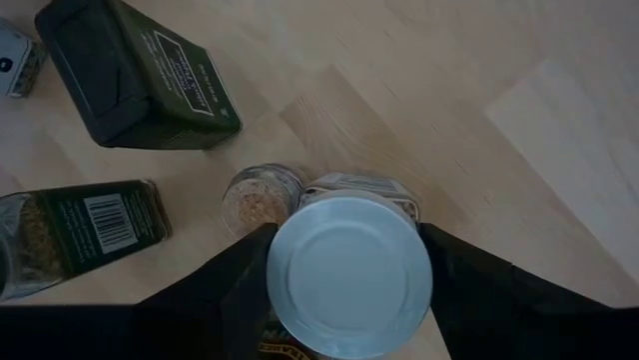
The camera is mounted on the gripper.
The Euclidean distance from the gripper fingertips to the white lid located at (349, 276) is 2.5 centimetres.
